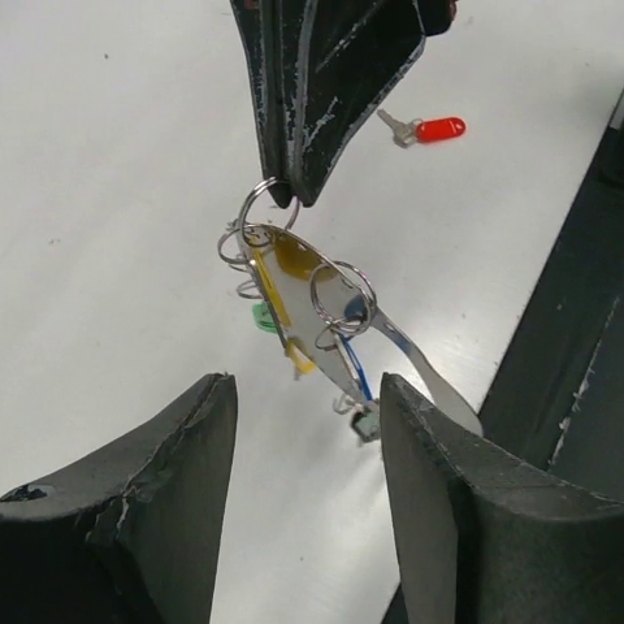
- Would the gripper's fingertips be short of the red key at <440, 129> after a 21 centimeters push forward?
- Yes.
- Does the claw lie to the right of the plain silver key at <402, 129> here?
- No.
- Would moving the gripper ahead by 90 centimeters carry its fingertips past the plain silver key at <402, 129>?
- Yes.
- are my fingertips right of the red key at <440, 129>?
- No.
